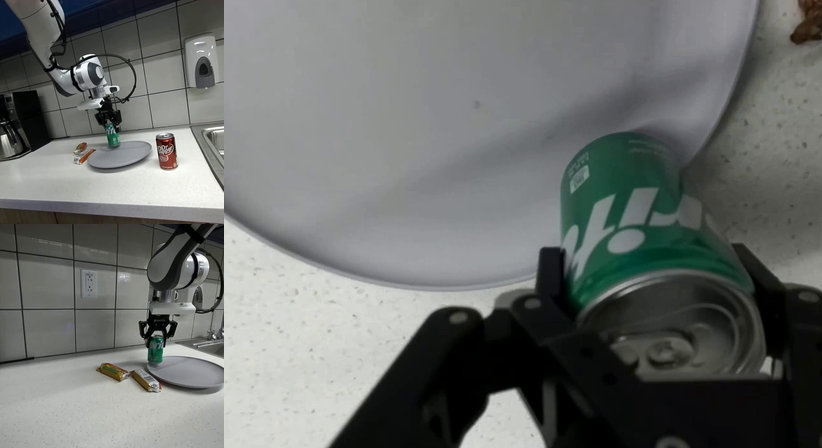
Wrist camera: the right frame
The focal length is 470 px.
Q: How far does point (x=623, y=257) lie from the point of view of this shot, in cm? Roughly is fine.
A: About 13 cm.
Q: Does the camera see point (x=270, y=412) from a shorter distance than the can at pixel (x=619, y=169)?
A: no
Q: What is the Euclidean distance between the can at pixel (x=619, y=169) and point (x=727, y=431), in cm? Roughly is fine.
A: roughly 10 cm
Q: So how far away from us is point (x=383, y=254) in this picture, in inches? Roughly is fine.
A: Depth: 10 in.
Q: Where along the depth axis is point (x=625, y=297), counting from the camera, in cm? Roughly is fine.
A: I'd estimate 13 cm.
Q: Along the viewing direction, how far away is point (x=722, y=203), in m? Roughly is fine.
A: Approximately 0.23 m.
